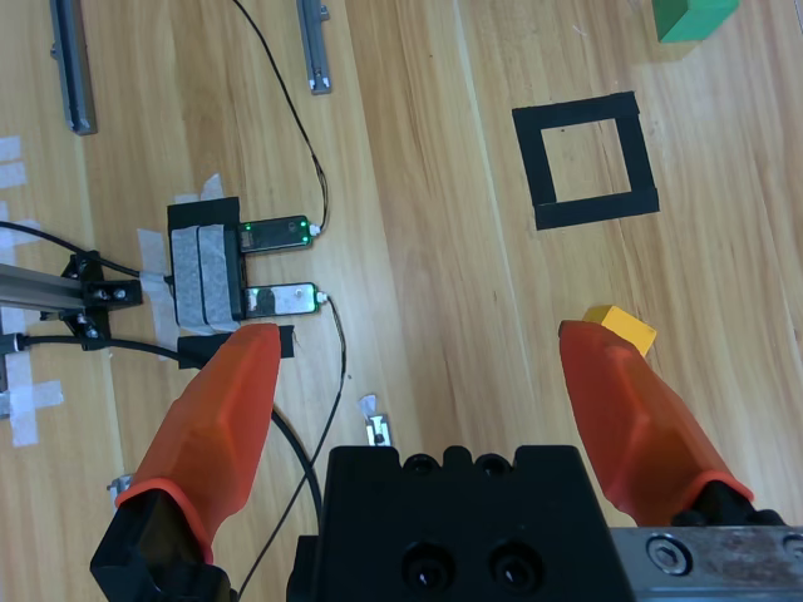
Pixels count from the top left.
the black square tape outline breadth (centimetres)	10.0
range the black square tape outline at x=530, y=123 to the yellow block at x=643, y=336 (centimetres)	19.0
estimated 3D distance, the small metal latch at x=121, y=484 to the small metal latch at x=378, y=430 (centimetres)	19.7
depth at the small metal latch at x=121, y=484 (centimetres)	36.4
